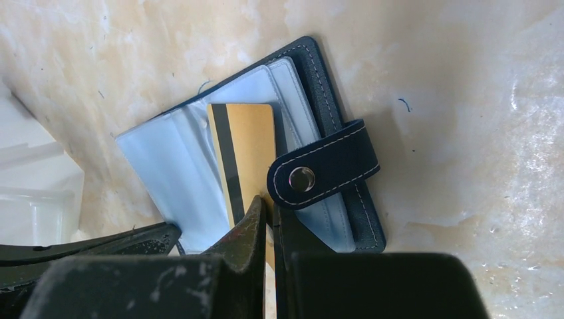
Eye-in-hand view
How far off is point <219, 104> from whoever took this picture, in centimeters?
About 15 cm from the camera.
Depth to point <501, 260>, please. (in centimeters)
Roughly 11 cm.
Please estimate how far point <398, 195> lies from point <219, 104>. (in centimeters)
I'd say 10 cm.
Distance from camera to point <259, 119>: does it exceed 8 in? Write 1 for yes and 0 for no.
0
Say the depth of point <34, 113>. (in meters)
Depth: 0.28 m.
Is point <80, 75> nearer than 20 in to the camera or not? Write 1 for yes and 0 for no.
1
